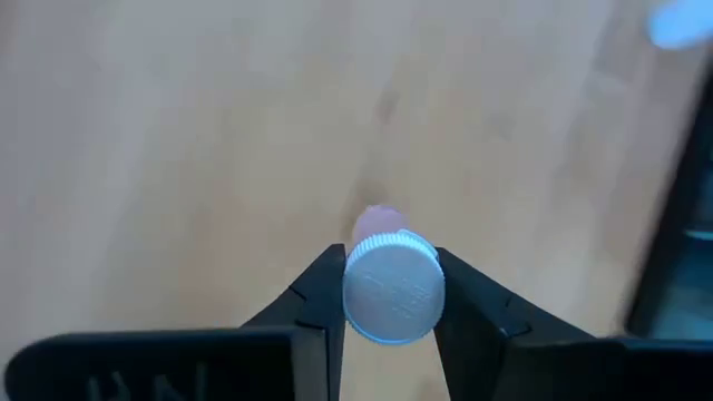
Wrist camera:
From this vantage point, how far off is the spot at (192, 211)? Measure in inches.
That's 9.5 inches.
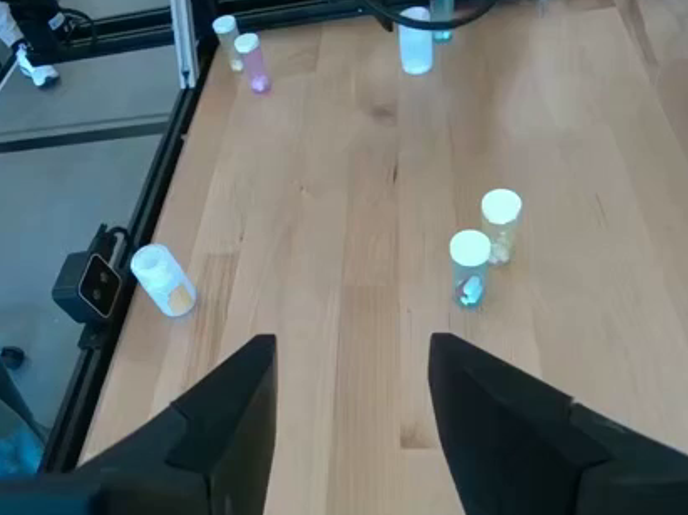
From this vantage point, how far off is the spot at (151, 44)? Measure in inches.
That's 29.3 inches.
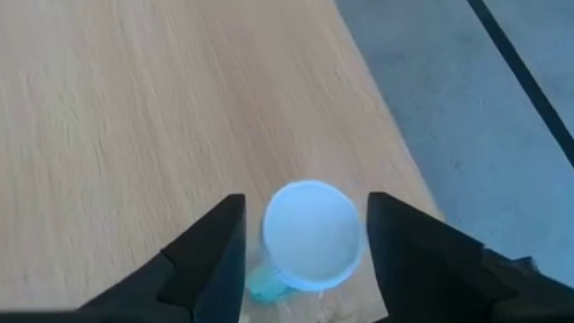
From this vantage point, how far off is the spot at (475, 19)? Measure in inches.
That's 65.6 inches.
